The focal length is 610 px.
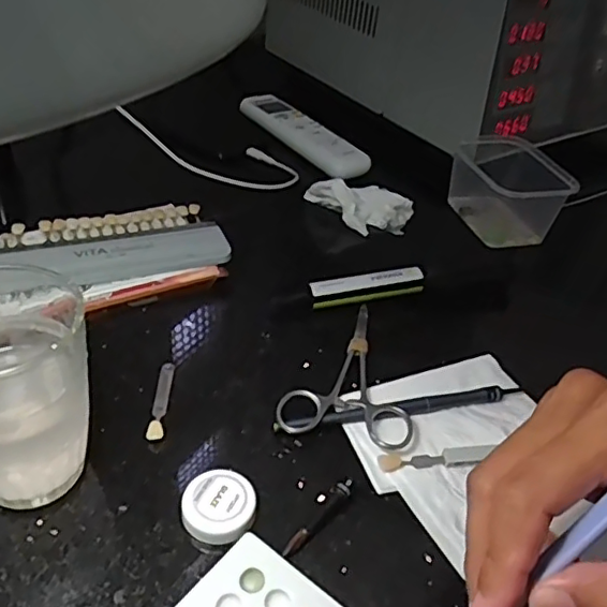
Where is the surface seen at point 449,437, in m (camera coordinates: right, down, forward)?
(0.077, 0.070, 0.324)

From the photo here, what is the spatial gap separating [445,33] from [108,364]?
0.446m

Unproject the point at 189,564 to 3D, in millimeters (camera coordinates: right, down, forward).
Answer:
(-49, 111, 261)

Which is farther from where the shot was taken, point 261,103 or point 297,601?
point 261,103

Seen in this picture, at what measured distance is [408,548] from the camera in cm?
27.7

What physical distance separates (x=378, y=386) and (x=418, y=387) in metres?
0.023

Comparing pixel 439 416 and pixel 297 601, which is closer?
pixel 297 601

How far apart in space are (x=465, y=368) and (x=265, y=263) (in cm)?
15.6

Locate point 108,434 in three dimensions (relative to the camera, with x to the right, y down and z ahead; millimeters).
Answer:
(-97, 66, 307)

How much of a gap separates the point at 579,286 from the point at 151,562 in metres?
0.510

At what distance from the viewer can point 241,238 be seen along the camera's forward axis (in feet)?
1.447

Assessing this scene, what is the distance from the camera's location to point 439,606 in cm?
25.6

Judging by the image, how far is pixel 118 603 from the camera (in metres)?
0.246

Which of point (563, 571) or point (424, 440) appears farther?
point (424, 440)

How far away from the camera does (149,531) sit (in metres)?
0.272

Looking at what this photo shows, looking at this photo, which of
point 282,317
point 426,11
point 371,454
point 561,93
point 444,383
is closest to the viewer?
point 371,454

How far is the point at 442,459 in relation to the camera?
1.018 feet

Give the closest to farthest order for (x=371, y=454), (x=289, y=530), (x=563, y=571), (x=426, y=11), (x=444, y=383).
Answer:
(x=563, y=571), (x=289, y=530), (x=371, y=454), (x=444, y=383), (x=426, y=11)

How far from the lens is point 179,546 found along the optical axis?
0.268 metres

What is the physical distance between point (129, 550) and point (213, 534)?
37 millimetres

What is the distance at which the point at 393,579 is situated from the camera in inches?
10.44

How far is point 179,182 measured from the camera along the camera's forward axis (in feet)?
1.560

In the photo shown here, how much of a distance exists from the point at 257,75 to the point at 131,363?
56.5 centimetres
